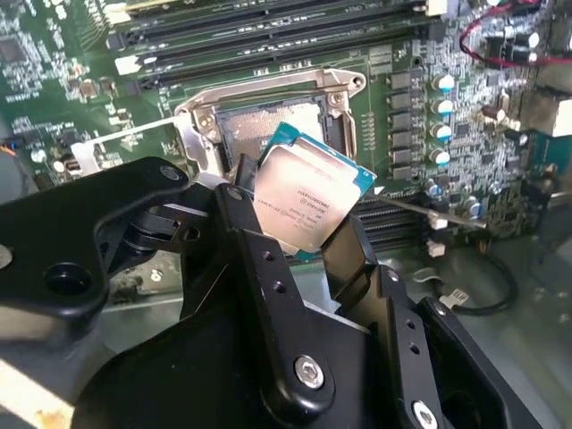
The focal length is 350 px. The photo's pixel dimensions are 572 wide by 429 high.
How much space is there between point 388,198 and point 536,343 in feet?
0.337

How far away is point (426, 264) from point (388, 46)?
0.450 feet

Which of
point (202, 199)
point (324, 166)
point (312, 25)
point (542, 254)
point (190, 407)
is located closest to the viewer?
point (190, 407)

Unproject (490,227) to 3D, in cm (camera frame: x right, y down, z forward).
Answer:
(13.7, 0.9, 23.4)

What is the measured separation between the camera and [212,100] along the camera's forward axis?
7.31 inches

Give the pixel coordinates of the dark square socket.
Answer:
(269, 129)

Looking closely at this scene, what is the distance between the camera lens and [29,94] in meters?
0.183

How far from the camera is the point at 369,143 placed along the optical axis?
20.2 cm

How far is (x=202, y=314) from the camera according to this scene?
0.239 ft

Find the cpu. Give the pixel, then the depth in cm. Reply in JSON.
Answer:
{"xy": [308, 197], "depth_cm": 14.2}

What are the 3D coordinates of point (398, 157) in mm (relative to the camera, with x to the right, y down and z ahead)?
(64, -32, 200)

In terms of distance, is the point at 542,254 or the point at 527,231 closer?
the point at 542,254

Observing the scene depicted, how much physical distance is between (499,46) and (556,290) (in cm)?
13.0

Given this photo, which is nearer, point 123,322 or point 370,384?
point 370,384

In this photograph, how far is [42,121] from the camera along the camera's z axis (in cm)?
19.0

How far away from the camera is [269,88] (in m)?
0.185

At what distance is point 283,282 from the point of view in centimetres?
8.1

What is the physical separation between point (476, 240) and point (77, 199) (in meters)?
0.235

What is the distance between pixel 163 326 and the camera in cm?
22.6
